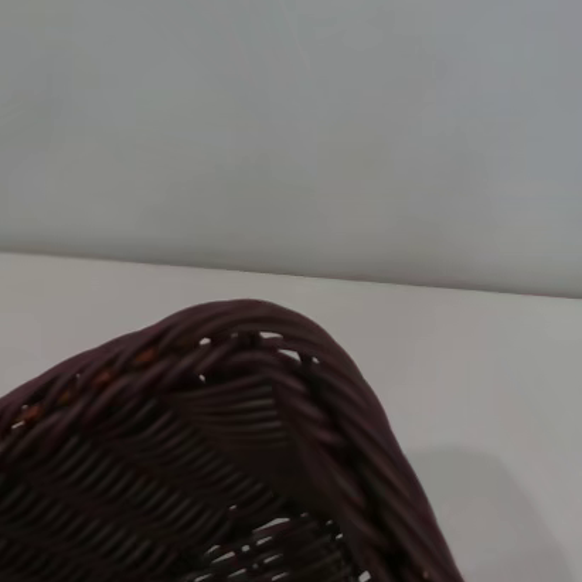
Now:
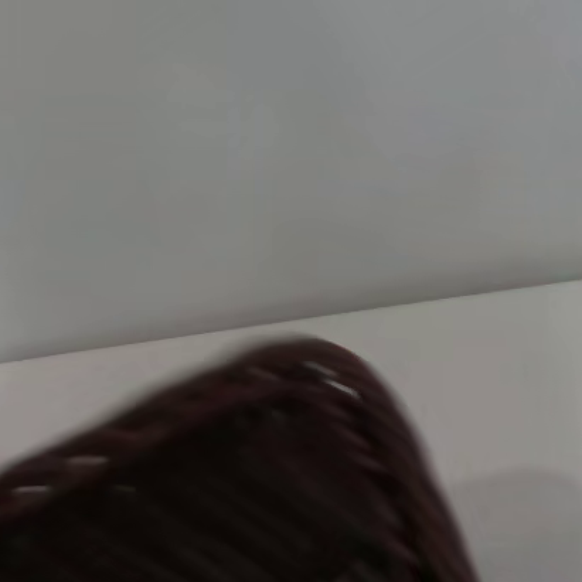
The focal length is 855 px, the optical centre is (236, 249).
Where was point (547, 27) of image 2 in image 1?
[464, 58]
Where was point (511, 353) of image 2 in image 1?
[368, 354]
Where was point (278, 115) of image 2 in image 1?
[190, 83]
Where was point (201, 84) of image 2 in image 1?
[116, 37]
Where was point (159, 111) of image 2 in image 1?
[69, 53]
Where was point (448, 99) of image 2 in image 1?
[358, 104]
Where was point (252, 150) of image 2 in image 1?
[159, 111]
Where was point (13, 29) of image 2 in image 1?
out of view
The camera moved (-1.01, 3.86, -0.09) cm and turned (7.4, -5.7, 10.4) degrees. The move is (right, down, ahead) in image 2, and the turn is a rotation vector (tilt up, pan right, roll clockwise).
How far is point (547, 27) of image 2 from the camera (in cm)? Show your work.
Match in image 1: (464, 58)
Lens distortion: small
Without the rotation = (464, 58) rotated by (-7.4, 5.7, -10.4) degrees = (522, 121)
Shift in y = 121 − 27 = 94 px
Pixels from centre = 121 − 249 = -128 px
Depth = (focal length × move down − pixels from centre × move ahead) ÷ shift = (855 × 3.86 − (-128) × (-0.09)) ÷ 94 = (3300.3 − 11.52) ÷ 94 = 3288.78 ÷ 94 = 35.0 cm
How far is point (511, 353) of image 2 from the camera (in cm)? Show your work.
Match in image 1: (368, 354)
Lens distortion: small
Without the rotation = (368, 354) rotated by (-7.4, 5.7, -10.4) degrees = (489, 437)
Shift in y = 437 − 353 = 84 px
Pixels from centre = 437 − 249 = 188 px
Depth = (focal length × move down − pixels from centre × move ahead) ÷ shift = (855 × 3.86 − 188 × (-0.09)) ÷ 84 = (3300.3 − (-16.92)) ÷ 84 = 3317.22 ÷ 84 = 39.5 cm
